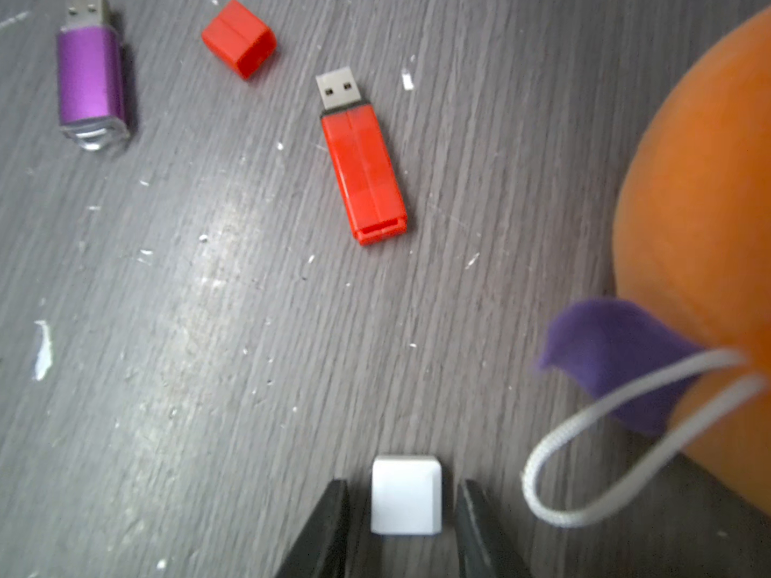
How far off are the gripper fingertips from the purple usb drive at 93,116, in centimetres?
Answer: 14.1
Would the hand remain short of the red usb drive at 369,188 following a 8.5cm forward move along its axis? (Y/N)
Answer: N
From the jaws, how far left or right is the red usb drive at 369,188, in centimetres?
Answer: 1.3 to the left
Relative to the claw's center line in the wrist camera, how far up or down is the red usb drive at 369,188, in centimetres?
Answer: 6.5 up
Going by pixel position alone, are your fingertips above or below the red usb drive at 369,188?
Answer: below
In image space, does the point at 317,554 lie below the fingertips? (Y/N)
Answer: Y
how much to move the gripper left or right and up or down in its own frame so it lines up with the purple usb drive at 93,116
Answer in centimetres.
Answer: 9.8 to the left; 8.3 up
